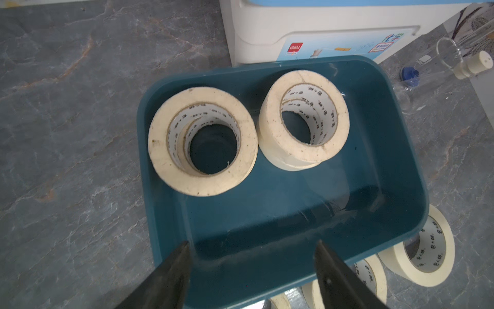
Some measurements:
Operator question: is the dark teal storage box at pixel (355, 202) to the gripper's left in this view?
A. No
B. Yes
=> A. No
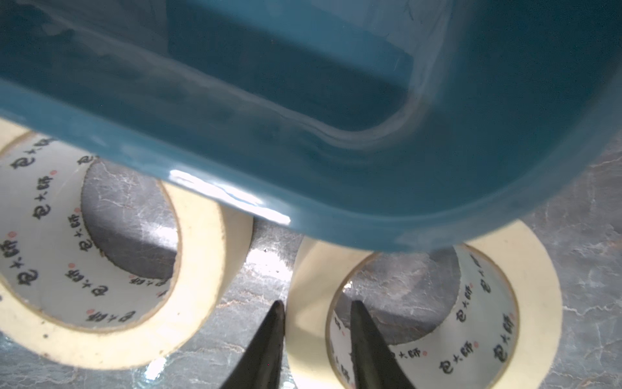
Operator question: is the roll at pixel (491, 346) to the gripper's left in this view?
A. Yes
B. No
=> B. No
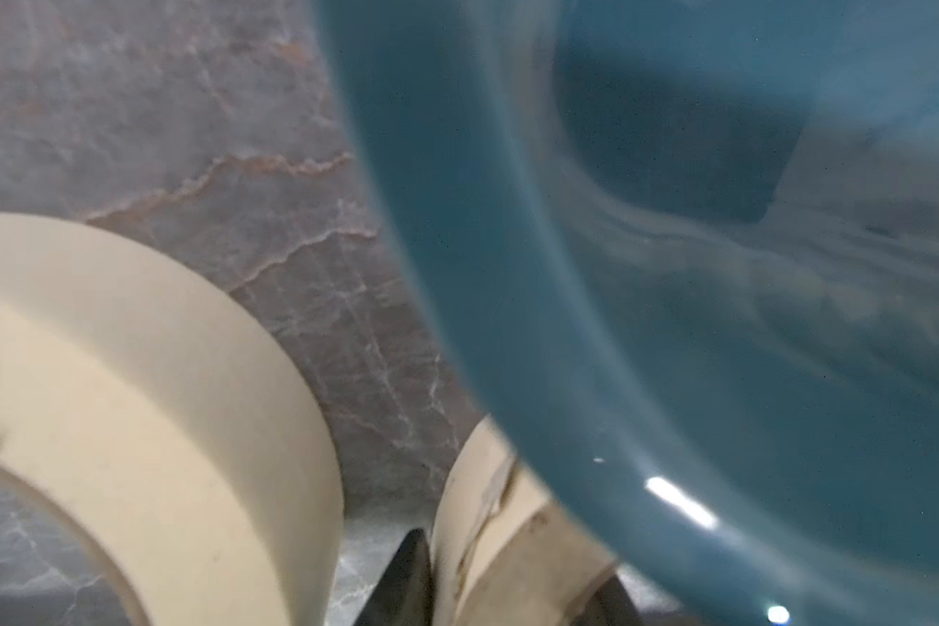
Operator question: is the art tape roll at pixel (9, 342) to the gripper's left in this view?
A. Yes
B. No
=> A. Yes
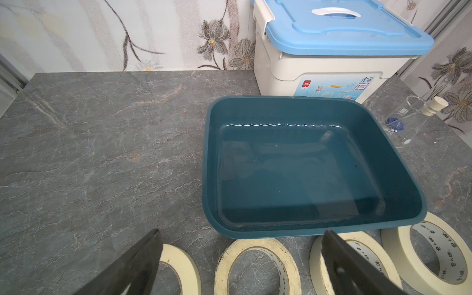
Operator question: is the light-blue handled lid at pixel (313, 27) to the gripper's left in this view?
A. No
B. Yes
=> A. No
